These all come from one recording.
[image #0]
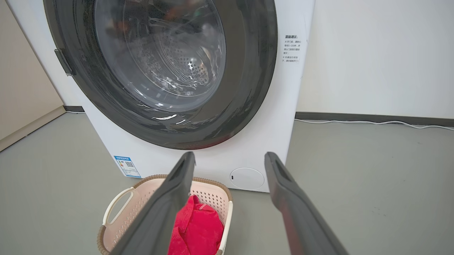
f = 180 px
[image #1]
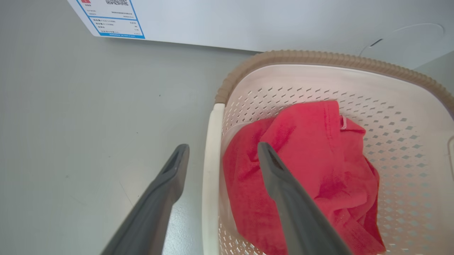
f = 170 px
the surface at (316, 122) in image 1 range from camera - 0.229 metres
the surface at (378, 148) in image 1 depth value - 0.248 metres
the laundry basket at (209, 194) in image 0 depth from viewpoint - 0.534 metres
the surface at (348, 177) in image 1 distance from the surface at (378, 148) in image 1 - 0.076 metres
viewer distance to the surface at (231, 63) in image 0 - 0.365 metres
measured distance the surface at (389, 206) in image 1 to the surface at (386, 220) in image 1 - 0.018 metres
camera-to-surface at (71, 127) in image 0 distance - 1.149 metres
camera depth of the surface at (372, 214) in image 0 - 0.557 metres
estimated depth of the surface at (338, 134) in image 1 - 0.225 metres
